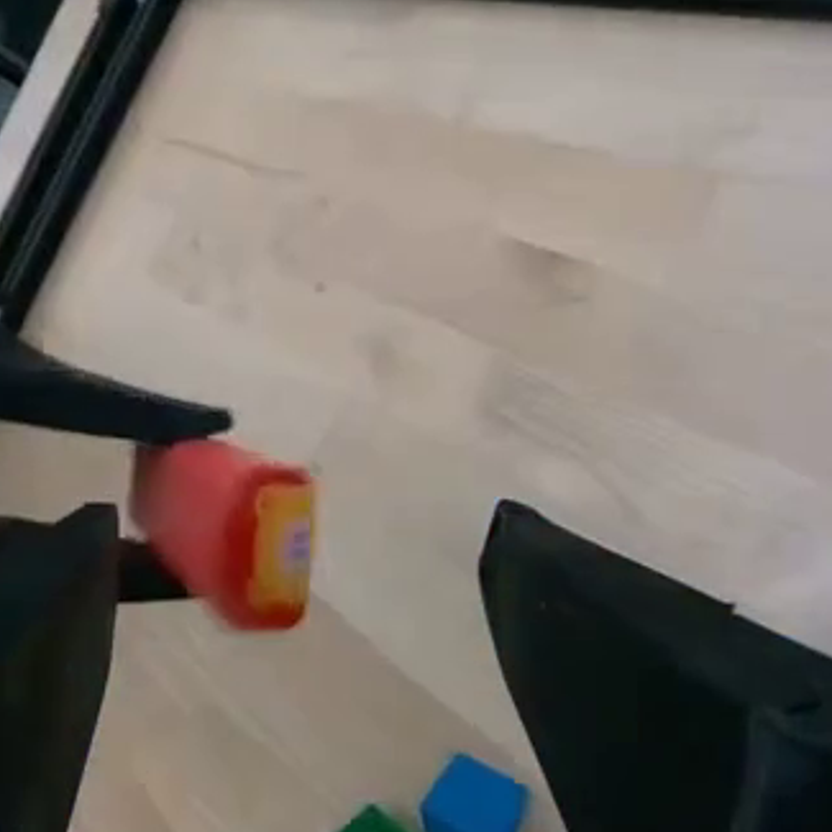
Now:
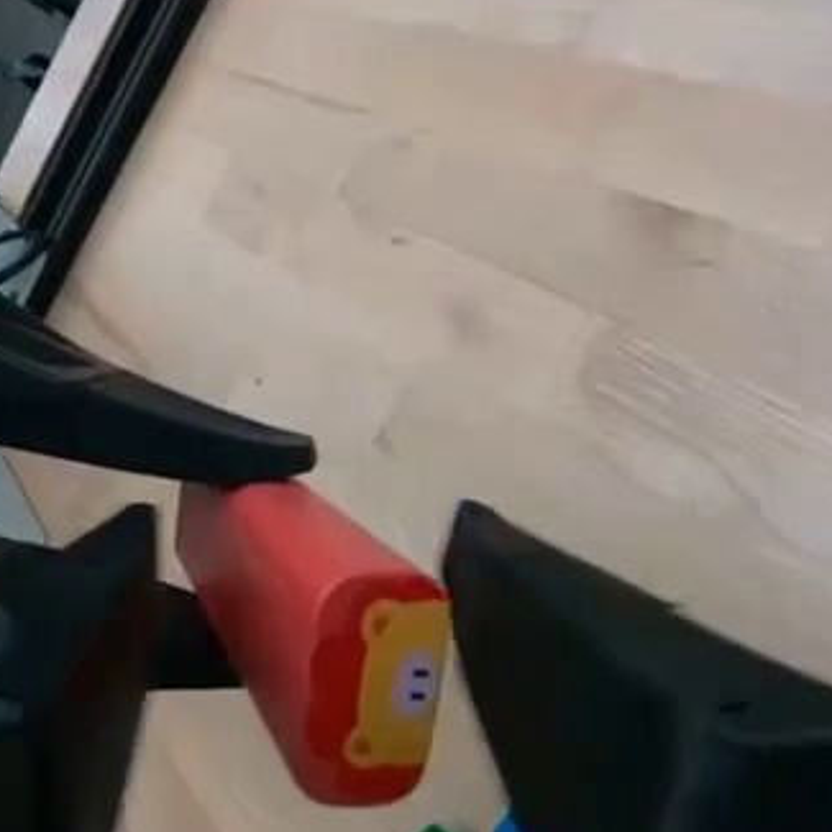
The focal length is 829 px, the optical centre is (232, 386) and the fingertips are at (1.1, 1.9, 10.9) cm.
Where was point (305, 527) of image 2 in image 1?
[218, 457]
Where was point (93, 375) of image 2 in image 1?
[63, 369]
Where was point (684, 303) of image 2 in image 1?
[564, 334]
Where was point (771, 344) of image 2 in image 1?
[633, 366]
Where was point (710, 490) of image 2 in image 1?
[588, 490]
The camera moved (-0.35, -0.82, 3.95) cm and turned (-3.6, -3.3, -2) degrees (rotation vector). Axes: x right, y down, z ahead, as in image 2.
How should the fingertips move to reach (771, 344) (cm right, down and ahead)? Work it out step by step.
Match in image 1: (633, 366)
Lens distortion: small
Without the rotation = (633, 366) rotated by (3.6, 3.3, 2) degrees = (696, 328)
Parallax in x = 696 - 771 = -75 px
Pixels from centre = 696 - 232 = 464 px
Depth = (focal length * move right - pixels from centre * move ahead) / parallax = (829 * (-0.35) - 464 * 3.95) / (-75) = (-290.15 - 1832.8) / (-75) = -2122.95 / (-75) = 28.3 cm
Right of the camera: about 18.6 cm
Down from the camera: about -1.4 cm
Offset = (right, down, depth) - fingertips = (18.6, -1.4, 28.3) - (1.1, 1.9, 10.9) = (17.5, -3.3, 17.4) cm
Between the fingers? no
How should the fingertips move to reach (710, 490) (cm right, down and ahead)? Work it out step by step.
Match in image 1: (588, 490)
Lens distortion: small
Without the rotation = (588, 490) rotated by (3.6, 3.3, 2) degrees = (640, 453)
Parallax in x = 640 - 710 = -70 px
Pixels from centre = 640 - 232 = 408 px
Depth = (focal length * move right - pixels from centre * move ahead) / parallax = (829 * (-0.35) - 408 * 3.95) / (-70) = (-290.15 - 1611.6) / (-70) = -1901.75 / (-70) = 27.2 cm
Right of the camera: about 15.9 cm
Down from the camera: about 3.4 cm
Offset = (right, down, depth) - fingertips = (15.9, 3.4, 27.2) - (1.1, 1.9, 10.9) = (14.8, 1.5, 16.3) cm
Between the fingers? no
